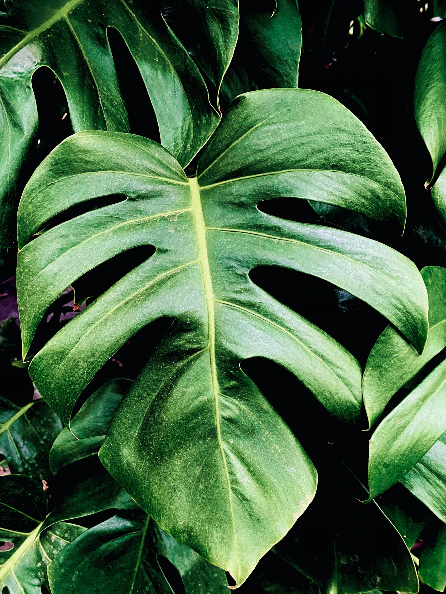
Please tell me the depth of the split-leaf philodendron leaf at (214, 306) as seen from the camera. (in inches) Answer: 19.2
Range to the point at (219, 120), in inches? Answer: 20.7
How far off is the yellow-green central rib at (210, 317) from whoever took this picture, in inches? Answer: 19.0
